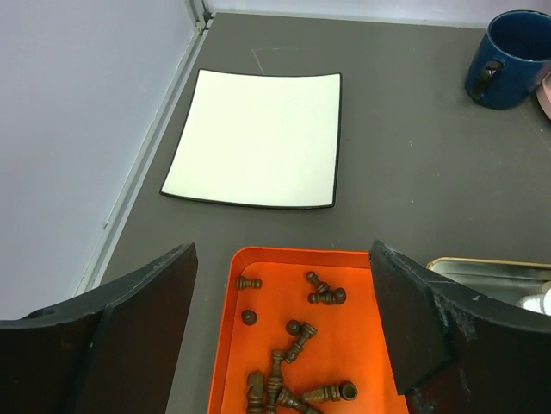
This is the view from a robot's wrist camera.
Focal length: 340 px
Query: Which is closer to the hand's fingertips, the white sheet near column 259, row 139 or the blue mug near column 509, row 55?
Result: white sheet
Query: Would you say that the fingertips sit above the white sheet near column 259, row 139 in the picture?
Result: no
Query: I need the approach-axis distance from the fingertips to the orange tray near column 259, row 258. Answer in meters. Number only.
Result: 0.113
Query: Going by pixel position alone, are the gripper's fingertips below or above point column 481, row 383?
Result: above
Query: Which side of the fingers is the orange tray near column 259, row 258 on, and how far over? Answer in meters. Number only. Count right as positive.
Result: -0.024
